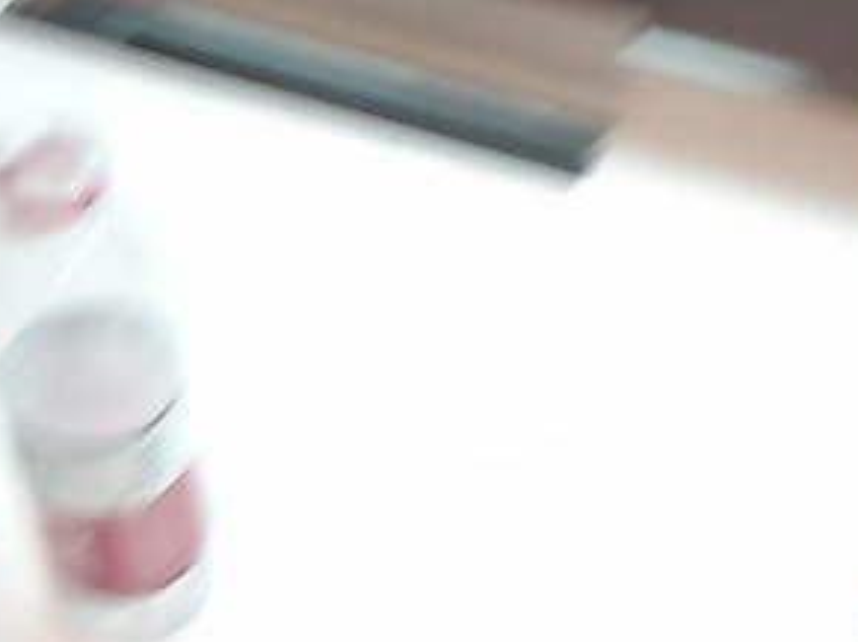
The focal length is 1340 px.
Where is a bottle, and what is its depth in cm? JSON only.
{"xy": [81, 338], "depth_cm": 40.6}
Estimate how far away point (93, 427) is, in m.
0.419
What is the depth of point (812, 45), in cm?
77.8
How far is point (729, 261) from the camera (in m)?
0.718
